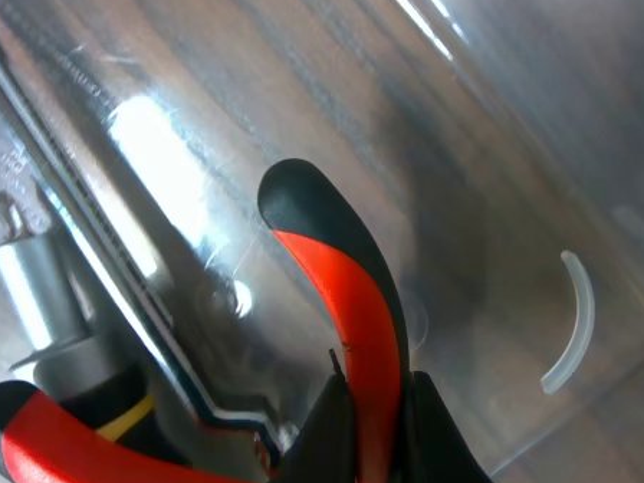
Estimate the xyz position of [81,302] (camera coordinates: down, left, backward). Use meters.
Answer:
(0.015, 0.057, -0.118)

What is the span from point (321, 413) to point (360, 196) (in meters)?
0.06

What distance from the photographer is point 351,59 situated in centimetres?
10.5

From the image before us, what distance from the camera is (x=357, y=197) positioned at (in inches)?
4.46

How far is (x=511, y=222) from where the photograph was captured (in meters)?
0.11

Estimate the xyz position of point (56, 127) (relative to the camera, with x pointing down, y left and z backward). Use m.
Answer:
(-0.027, 0.062, -0.116)

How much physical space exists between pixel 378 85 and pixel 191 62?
0.04 metres

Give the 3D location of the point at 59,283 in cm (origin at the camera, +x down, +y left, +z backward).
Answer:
(1.0, 6.1, -11.5)

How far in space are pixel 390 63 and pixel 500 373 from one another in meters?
0.09

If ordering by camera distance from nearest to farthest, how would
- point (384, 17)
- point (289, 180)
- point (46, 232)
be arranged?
point (289, 180) → point (384, 17) → point (46, 232)

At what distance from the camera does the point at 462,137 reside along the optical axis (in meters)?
0.11

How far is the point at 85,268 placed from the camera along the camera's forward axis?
121 mm

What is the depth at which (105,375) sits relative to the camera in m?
0.11

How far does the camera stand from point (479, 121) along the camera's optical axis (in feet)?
0.35

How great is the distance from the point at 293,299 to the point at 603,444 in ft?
0.32

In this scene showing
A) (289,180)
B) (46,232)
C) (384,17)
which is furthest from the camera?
(46,232)

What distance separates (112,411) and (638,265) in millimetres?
131

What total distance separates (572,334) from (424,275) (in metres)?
0.04

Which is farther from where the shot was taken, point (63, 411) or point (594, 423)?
point (594, 423)

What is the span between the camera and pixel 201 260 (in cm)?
12.1

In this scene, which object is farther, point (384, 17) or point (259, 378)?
point (259, 378)

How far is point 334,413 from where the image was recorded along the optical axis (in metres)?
0.07
